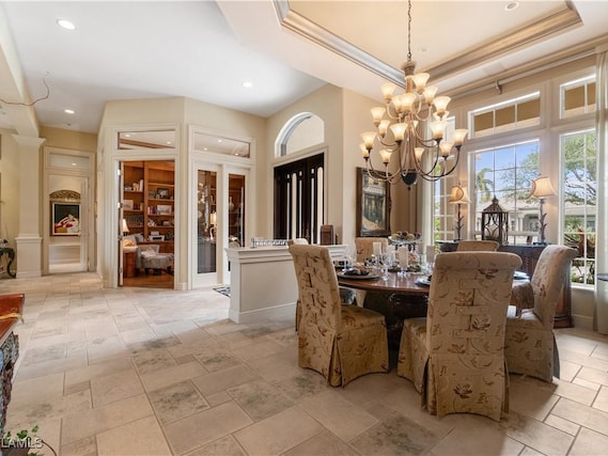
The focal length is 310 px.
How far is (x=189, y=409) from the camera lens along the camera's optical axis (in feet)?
6.43

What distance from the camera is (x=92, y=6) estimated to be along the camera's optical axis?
3202 millimetres

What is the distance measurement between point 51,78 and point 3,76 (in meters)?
0.90

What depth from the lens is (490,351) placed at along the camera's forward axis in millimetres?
1817

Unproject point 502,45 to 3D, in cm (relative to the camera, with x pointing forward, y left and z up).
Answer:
(361, -236, 217)

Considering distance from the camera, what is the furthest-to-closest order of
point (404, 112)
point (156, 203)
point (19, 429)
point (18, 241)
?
point (156, 203)
point (18, 241)
point (404, 112)
point (19, 429)

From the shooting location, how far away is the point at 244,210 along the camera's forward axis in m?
6.28

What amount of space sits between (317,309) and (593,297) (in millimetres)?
3325

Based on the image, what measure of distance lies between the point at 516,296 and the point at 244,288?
270 centimetres

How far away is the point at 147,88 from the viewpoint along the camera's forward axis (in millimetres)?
5092

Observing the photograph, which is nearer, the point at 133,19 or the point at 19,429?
the point at 19,429

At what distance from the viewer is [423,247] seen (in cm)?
477

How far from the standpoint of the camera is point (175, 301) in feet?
15.3

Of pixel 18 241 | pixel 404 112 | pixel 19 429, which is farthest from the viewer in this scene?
pixel 18 241

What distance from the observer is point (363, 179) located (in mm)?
4699

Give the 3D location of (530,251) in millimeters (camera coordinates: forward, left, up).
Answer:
(3495, -2614, -272)

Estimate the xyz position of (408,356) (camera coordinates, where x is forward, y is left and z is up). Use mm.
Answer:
(2250, -771, -944)

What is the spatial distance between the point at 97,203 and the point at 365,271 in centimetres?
730

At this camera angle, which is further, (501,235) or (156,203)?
(156,203)

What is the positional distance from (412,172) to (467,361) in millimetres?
1659

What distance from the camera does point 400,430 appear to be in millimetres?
1728

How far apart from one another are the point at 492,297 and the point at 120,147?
242 inches

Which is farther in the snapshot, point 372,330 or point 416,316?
point 416,316
